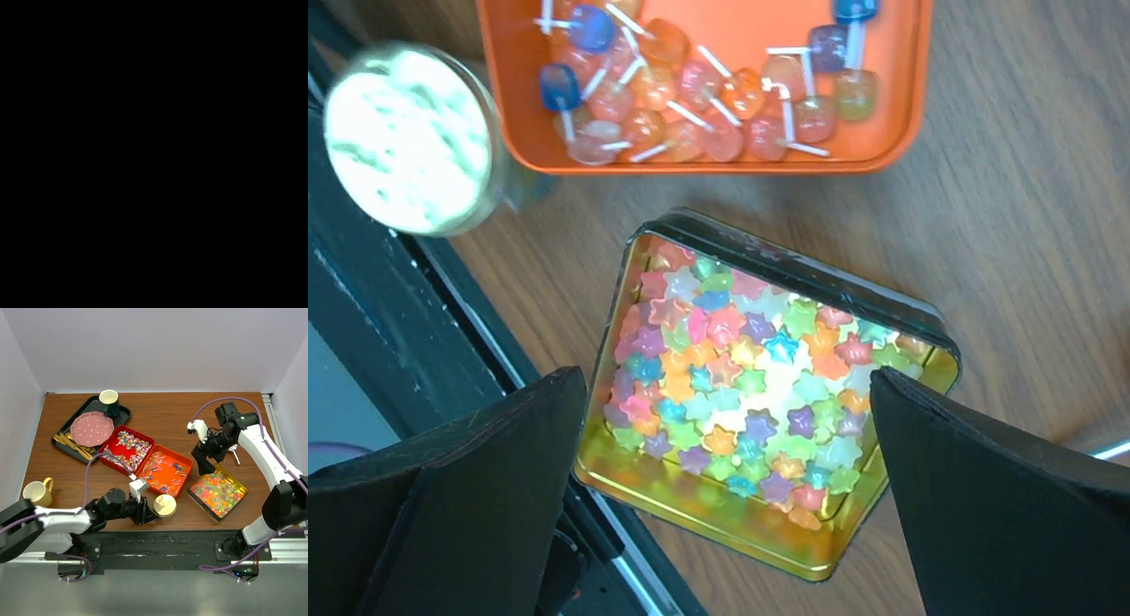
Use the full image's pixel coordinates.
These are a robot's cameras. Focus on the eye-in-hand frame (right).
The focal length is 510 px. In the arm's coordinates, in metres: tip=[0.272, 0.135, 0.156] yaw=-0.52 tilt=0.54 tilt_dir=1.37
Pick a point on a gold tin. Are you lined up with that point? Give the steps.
Gold tin: at (720, 526)
Going straight down, the gripper lands at: (763, 284)
Error right in the picture ~ -0.026 m
Error up in the picture ~ -0.167 m
Picture right, in the arm's axes = (cos(yaw), sin(yaw)) = (cos(-0.52), sin(-0.52)) = (0.868, -0.497)
Picture up, in the arm's axes = (-sin(yaw), cos(yaw)) = (0.497, 0.868)
Move = error right * picture right + error up * picture up = -0.026 * (0.868, -0.497) + (-0.167) * (0.497, 0.868) = (-0.106, -0.132) m
New position = tip + move = (0.272, 0.135) + (-0.106, -0.132) = (0.166, 0.003) m
Length of the move = sqrt((-0.106)**2 + (-0.132)**2) = 0.169 m
Lined up (within 0.02 m)? 0.169 >= 0.02, so no
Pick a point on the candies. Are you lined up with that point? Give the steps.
Candies: at (745, 410)
Going straight down, the gripper lands at: (763, 284)
Error right in the picture ~ -0.015 m
Error up in the picture ~ -0.100 m
Picture right, in the arm's axes = (cos(yaw), sin(yaw)) = (cos(-0.52), sin(-0.52)) = (0.868, -0.497)
Picture up, in the arm's axes = (-sin(yaw), cos(yaw)) = (0.497, 0.868)
Move = error right * picture right + error up * picture up = -0.015 * (0.868, -0.497) + (-0.100) * (0.497, 0.868) = (-0.063, -0.079) m
New position = tip + move = (0.272, 0.135) + (-0.063, -0.079) = (0.209, 0.056) m
Length of the move = sqrt((-0.063)**2 + (-0.079)**2) = 0.101 m
Lined up (within 0.02 m)? 0.101 >= 0.02, so no
